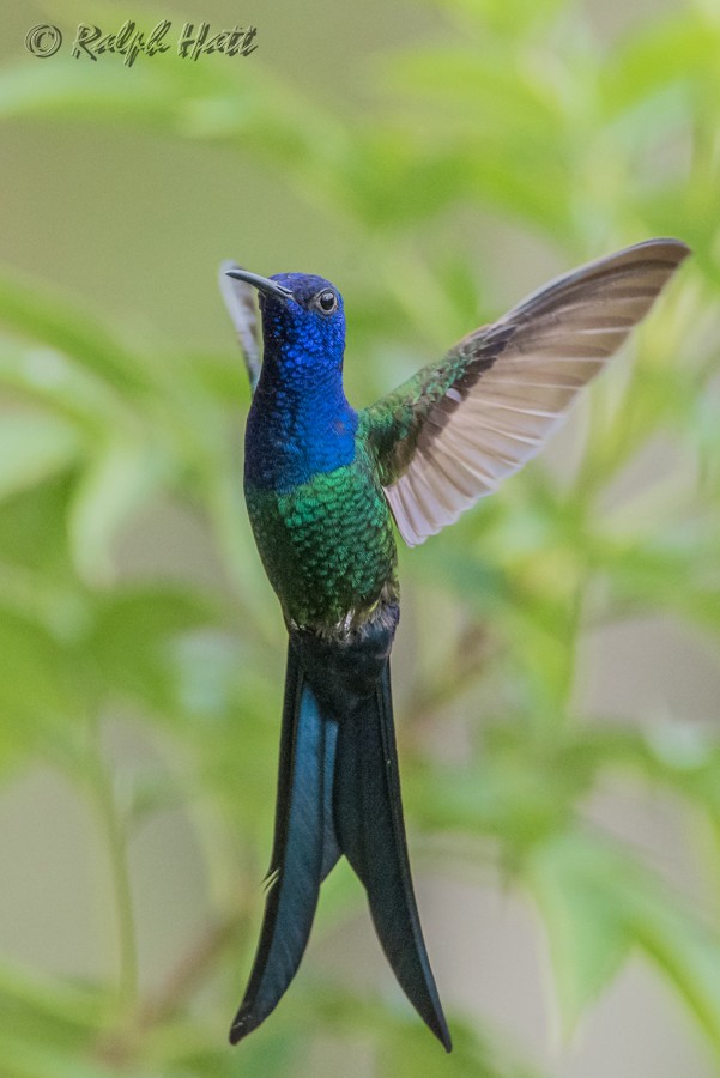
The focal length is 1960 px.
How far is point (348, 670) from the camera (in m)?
0.378
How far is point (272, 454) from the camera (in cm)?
35.7
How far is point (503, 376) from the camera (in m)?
0.429
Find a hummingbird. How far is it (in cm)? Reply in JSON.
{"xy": [352, 556], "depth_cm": 38.6}
